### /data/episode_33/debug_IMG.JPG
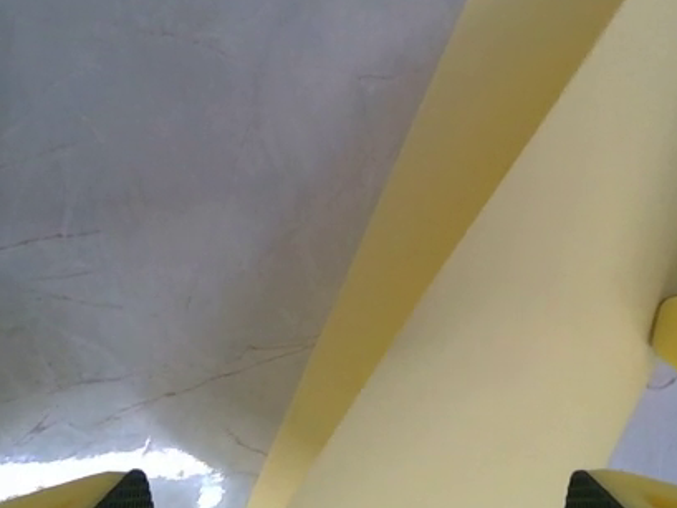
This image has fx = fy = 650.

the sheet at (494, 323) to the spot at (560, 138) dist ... 4.5 cm
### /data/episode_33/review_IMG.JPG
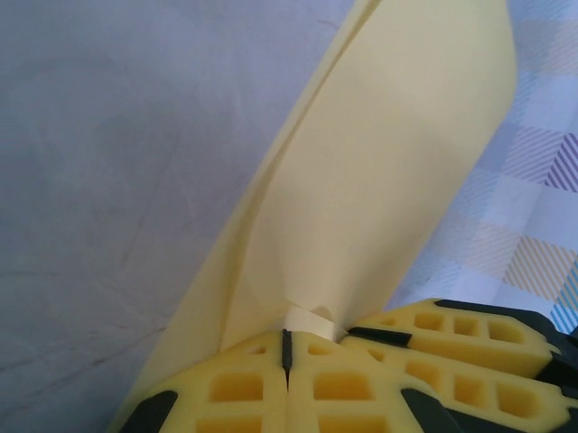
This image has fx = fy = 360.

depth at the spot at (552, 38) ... 21.9 cm
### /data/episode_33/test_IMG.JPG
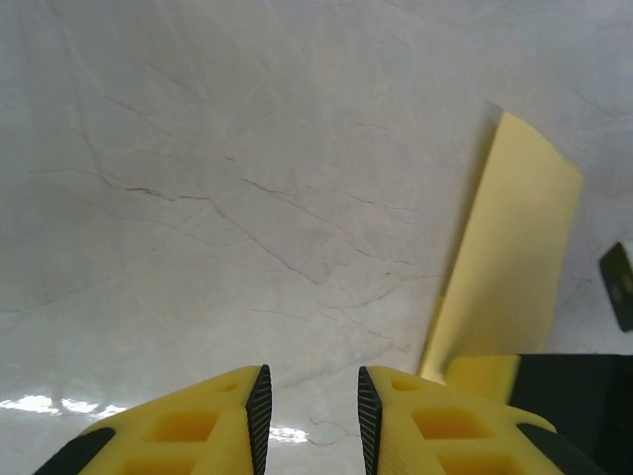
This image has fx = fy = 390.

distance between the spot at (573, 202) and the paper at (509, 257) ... 6.7 cm
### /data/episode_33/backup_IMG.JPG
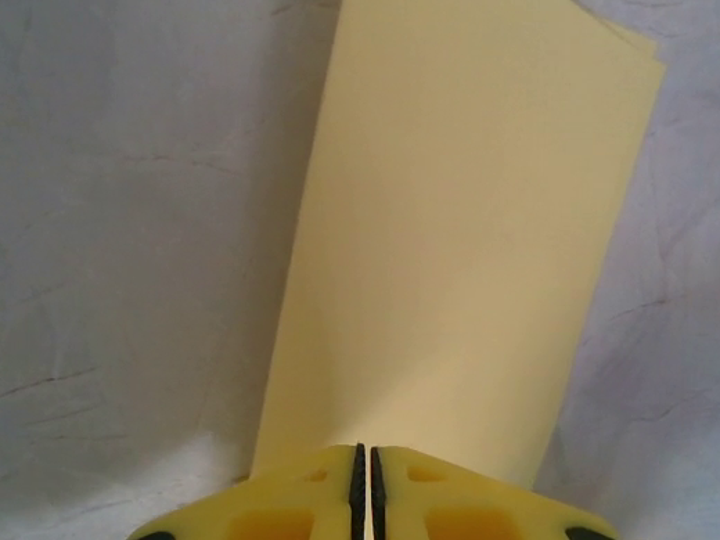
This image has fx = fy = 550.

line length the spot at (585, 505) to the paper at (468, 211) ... 13.4 cm
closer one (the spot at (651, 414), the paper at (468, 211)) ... The paper at (468, 211)
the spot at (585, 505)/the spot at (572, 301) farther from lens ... The spot at (585, 505)
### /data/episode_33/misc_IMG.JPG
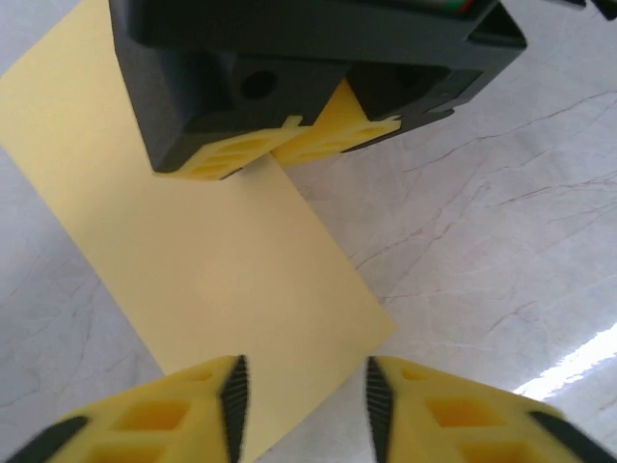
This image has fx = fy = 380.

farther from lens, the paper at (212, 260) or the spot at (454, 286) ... The paper at (212, 260)
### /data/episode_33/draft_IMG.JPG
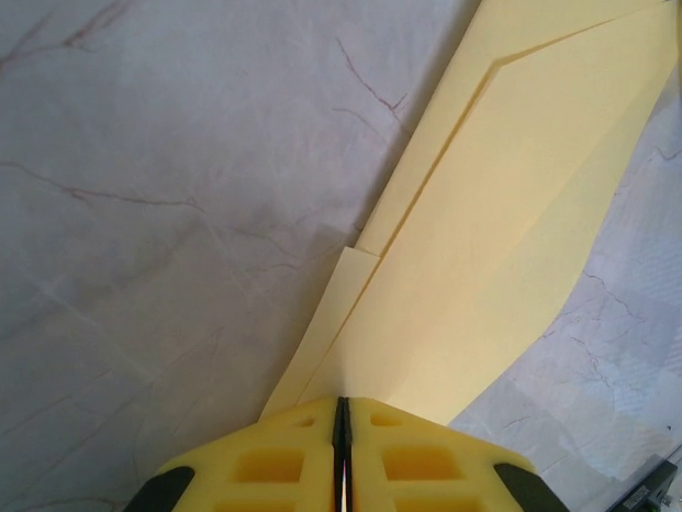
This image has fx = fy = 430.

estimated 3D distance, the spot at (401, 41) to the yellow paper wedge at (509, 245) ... 6.4 cm
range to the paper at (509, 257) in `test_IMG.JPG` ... 22.5 cm
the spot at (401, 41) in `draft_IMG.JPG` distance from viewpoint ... 7.3 cm
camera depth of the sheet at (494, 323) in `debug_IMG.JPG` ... 14.9 cm
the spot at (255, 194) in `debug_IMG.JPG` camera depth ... 12.1 cm
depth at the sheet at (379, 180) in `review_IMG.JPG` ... 10.5 cm
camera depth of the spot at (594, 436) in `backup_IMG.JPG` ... 17.6 cm
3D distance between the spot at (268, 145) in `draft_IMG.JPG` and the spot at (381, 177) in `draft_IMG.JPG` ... 2.4 cm
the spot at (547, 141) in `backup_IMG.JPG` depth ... 11.9 cm
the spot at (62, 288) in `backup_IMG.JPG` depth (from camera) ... 7.8 cm
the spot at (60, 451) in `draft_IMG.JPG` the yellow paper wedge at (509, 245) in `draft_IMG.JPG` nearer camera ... The spot at (60, 451) in `draft_IMG.JPG`
